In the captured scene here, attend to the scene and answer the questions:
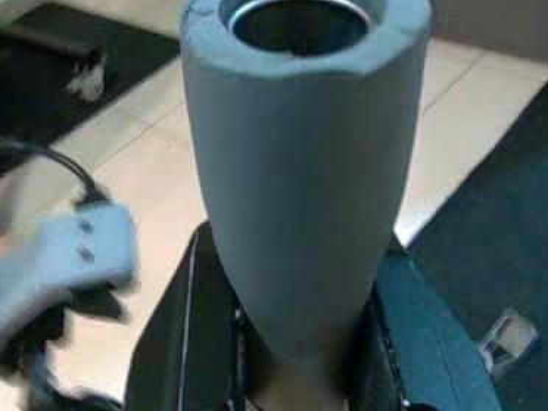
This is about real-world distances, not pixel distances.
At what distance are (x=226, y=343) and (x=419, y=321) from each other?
0.079ft

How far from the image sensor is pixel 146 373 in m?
0.07

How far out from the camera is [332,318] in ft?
0.24

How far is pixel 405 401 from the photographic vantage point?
6.9 cm

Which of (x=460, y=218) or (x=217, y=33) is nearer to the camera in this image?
(x=217, y=33)

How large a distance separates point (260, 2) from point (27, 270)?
0.29 metres

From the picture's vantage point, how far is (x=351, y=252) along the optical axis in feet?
0.21

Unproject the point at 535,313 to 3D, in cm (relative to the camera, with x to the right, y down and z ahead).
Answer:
(39.0, 15.8, 94.2)

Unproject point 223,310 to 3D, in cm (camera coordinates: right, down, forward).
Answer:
(-0.6, 1.3, 7.5)

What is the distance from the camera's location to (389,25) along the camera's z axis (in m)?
0.06

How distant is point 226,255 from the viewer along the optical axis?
0.07 meters

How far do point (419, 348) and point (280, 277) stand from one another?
2.1 cm

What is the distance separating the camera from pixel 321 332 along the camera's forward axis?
74 mm

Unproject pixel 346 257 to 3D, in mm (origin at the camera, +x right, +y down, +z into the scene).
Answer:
(8, 5, 65)

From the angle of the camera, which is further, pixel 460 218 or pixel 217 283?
pixel 460 218

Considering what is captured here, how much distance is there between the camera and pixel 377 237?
0.216 feet

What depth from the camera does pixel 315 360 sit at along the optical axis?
79 millimetres

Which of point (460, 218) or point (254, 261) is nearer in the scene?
point (254, 261)

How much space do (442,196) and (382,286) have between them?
1.08m

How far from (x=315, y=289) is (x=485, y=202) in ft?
3.56

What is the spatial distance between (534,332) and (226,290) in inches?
37.01
